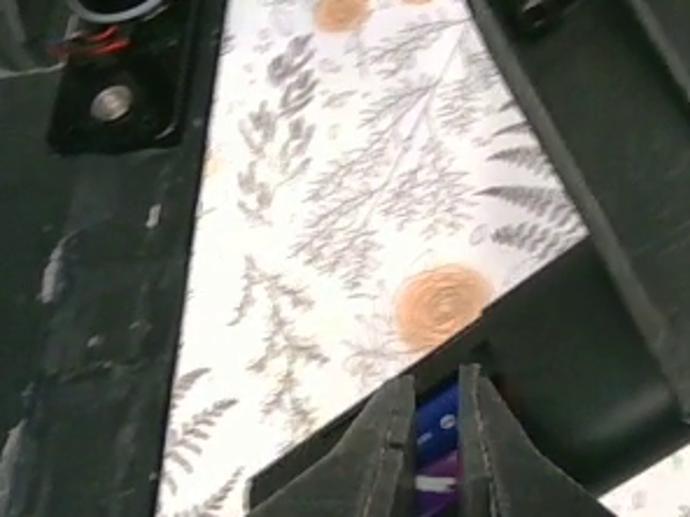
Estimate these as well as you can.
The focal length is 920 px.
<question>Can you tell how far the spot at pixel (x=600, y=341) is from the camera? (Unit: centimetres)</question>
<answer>13.9 cm</answer>
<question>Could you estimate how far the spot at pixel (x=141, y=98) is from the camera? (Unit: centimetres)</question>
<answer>46.2 cm</answer>
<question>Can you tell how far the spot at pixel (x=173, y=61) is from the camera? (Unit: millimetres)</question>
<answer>468 mm</answer>
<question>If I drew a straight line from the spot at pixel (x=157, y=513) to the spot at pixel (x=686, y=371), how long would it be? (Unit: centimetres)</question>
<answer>28.2 cm</answer>
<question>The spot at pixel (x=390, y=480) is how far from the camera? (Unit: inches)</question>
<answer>4.1 in</answer>
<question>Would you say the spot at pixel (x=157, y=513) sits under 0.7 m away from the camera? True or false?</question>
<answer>true</answer>
